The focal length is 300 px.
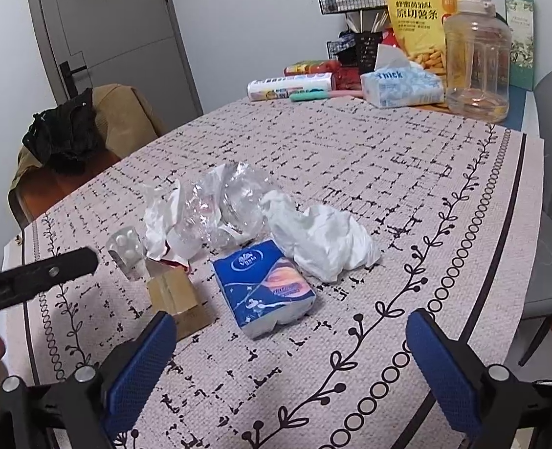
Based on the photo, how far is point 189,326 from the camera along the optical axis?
0.195 meters

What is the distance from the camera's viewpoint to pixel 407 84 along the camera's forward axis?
1.480 feet

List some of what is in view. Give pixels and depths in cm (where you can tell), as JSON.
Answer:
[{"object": "blister pack", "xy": [127, 251], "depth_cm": 26.6}, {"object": "tissue box", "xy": [402, 85], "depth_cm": 45.0}, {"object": "white crumpled tissue", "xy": [324, 241], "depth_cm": 20.8}, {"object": "roll", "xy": [290, 86], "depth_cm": 60.4}, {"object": "clear jug", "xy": [478, 58]}, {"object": "yellow snack bag", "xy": [419, 19], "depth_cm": 48.8}]

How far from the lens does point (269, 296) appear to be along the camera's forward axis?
0.612 ft

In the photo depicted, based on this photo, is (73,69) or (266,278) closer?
(266,278)

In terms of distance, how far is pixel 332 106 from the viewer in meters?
0.528

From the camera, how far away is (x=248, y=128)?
515 millimetres

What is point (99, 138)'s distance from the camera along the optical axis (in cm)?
73.9

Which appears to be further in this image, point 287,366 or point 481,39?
point 481,39

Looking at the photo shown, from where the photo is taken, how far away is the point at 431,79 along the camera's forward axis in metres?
0.451

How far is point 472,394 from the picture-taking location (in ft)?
0.188

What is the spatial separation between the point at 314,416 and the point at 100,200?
44.7 centimetres

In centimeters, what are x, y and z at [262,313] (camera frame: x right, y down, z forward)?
(-0.8, 5.4, 17.8)

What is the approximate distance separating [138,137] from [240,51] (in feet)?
3.018

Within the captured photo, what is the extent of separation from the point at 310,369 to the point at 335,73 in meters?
0.639

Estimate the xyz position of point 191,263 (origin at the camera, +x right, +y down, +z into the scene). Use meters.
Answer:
(-0.077, 0.035, 0.264)

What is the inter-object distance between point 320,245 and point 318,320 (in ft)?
0.168
